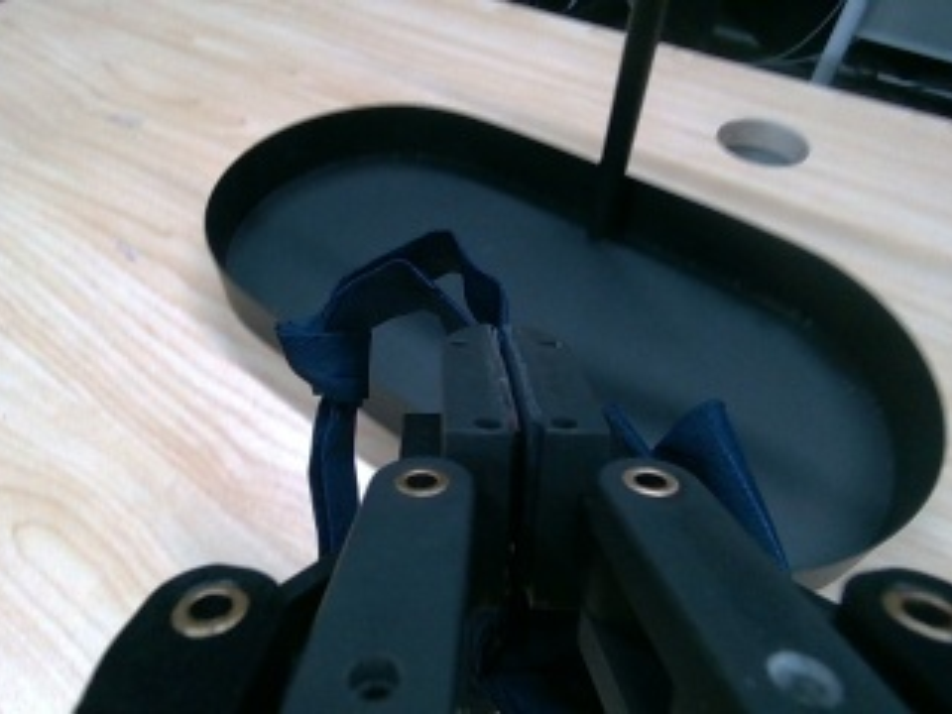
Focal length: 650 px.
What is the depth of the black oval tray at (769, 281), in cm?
25.2
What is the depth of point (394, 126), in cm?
33.6
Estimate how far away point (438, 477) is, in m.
0.073
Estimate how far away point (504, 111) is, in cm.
38.6
